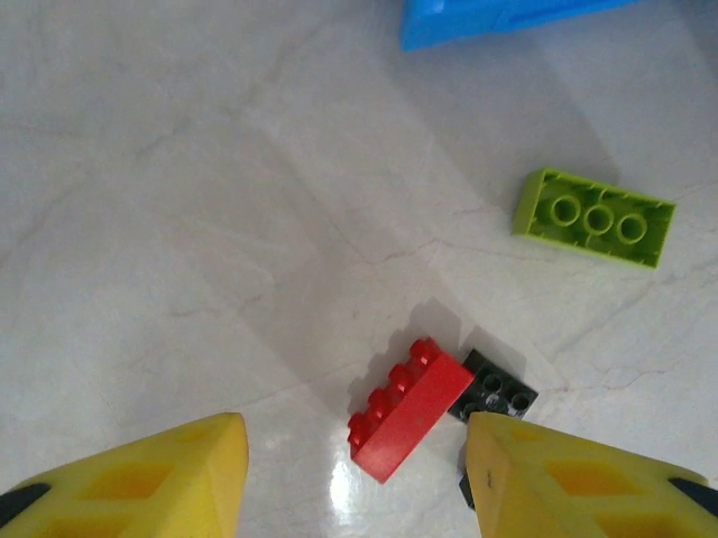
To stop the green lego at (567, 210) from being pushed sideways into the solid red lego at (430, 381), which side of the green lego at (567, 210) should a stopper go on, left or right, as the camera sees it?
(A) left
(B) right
(A) left
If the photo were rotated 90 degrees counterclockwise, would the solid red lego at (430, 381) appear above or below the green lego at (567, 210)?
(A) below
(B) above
(A) below
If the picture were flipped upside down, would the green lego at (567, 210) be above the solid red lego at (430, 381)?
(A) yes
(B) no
(B) no
